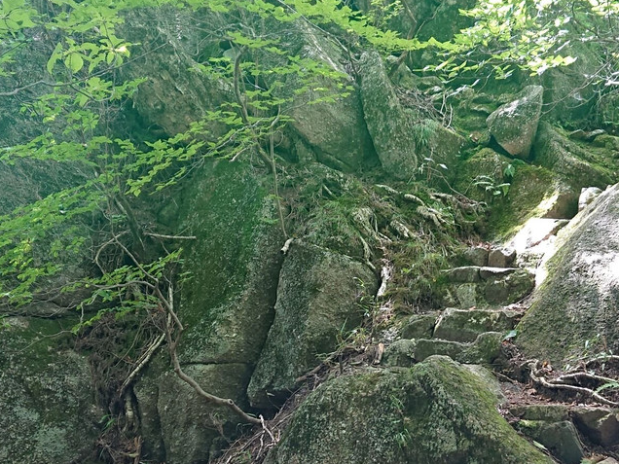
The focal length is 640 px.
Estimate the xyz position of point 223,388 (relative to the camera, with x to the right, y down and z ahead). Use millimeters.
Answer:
(-880, 1607, 6483)

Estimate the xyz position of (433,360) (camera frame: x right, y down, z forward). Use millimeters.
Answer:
(941, 975, 4761)

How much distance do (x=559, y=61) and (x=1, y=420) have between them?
6606 mm

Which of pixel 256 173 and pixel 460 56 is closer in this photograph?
pixel 256 173

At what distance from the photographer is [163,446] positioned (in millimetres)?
6443

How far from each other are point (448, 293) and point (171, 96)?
4.53 metres

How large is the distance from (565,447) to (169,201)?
233 inches

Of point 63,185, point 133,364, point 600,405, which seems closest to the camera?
point 600,405

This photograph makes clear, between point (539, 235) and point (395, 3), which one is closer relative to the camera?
point (539, 235)

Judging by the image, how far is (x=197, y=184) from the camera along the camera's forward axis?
8422 millimetres

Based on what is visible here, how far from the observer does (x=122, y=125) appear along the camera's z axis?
353 inches

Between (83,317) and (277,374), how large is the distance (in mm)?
2541

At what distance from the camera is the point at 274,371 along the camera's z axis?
6456mm

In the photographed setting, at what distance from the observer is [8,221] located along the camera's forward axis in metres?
6.50

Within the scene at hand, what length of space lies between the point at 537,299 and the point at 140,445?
421cm

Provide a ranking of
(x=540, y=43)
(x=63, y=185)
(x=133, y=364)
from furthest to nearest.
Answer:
(x=63, y=185)
(x=133, y=364)
(x=540, y=43)

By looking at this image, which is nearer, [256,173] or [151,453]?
[151,453]

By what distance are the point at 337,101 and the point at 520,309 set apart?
3882mm

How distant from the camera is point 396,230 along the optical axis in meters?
7.59

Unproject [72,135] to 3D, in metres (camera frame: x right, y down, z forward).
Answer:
(-2.74, -1.11, 7.49)

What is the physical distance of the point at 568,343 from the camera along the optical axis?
5130mm

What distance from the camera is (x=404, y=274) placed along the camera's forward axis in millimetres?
6919

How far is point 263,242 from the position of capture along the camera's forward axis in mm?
7306
